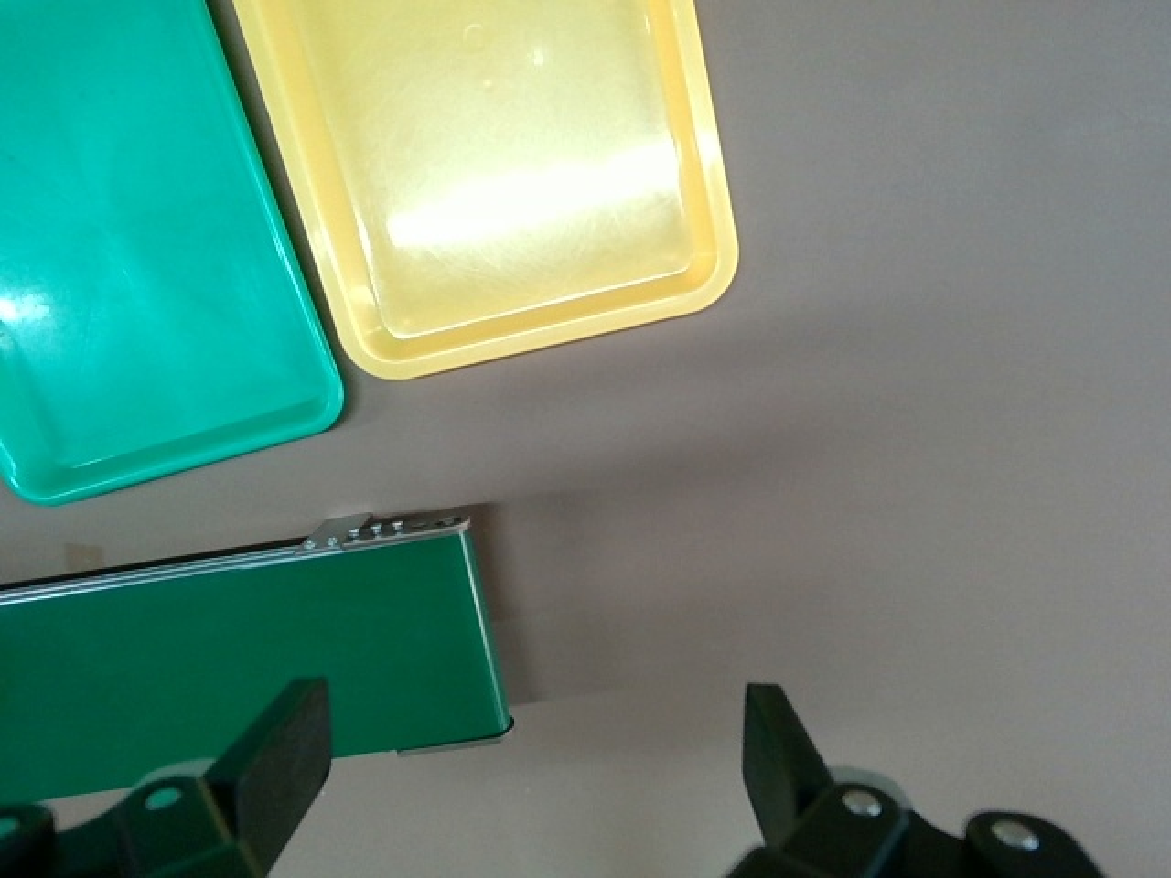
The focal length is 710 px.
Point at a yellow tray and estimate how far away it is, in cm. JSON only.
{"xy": [494, 167], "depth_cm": 46.2}
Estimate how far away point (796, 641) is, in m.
0.543
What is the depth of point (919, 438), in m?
0.504
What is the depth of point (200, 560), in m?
0.481
